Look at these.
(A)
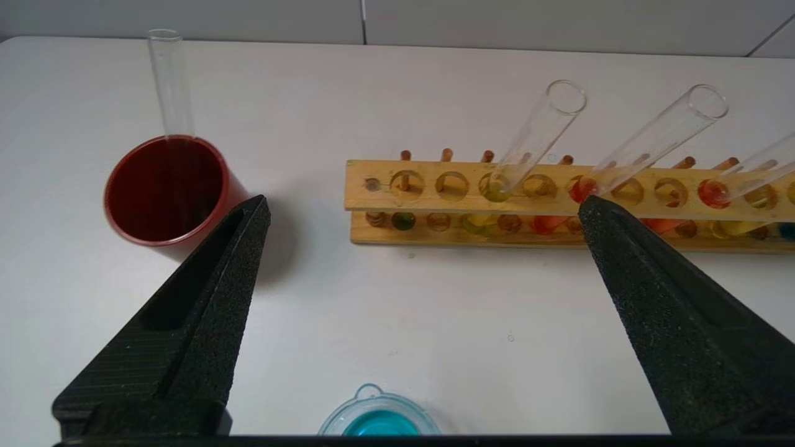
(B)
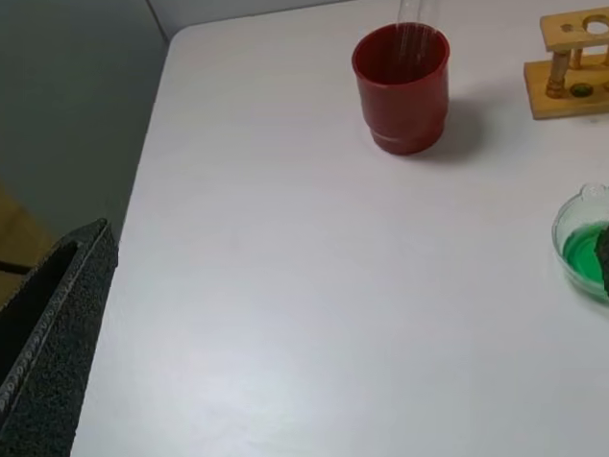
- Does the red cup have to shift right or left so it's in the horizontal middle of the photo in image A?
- right
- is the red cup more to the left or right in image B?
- right
